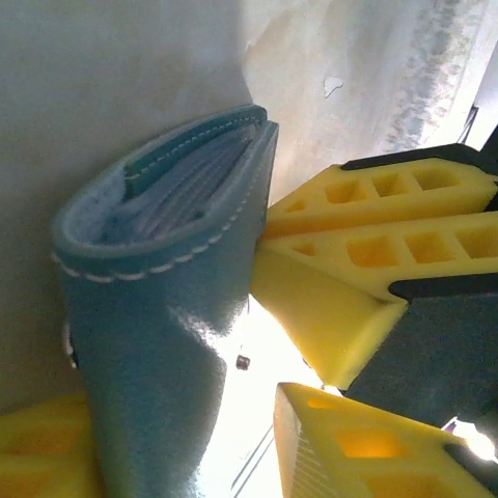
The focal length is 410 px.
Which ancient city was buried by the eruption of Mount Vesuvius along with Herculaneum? Pompeii
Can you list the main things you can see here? I can see a stitched leather wallet or pouch, the gripper's fingers, and a pale, marked surface behind them.
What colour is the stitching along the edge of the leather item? The stitching is a pale, whitish colour.
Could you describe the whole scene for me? A blue-green leather item that looks like a wallet or pouch stands out in front of a pale, worn-looking surface. Yellow gripper fingers with cut-out openings and black parts are close around it. Bright light glares in the lower part of the view.
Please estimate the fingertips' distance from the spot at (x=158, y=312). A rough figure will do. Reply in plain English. Around 0.05 meters, I'd say.
